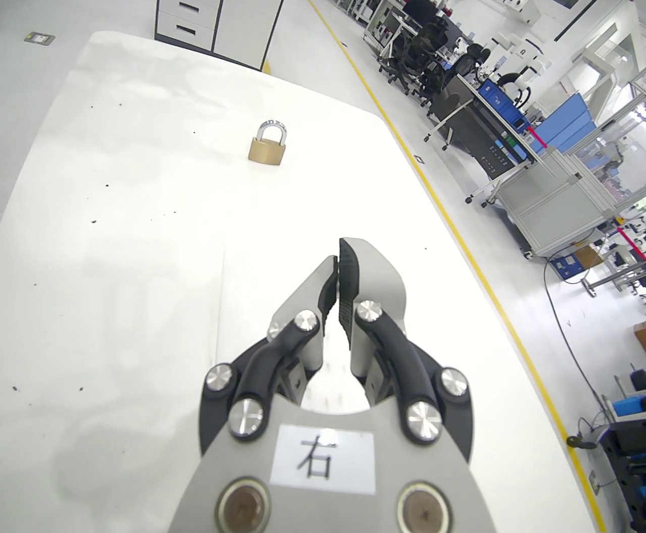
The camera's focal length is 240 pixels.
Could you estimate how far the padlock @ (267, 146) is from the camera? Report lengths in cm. 31.7 centimetres
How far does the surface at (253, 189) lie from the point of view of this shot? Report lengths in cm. 30.8 centimetres
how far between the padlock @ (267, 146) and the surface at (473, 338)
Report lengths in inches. 15.8 inches
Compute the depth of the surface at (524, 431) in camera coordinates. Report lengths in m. 0.300 metres
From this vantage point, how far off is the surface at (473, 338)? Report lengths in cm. 35.1 centimetres
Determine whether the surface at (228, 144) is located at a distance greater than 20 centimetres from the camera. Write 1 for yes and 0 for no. 1
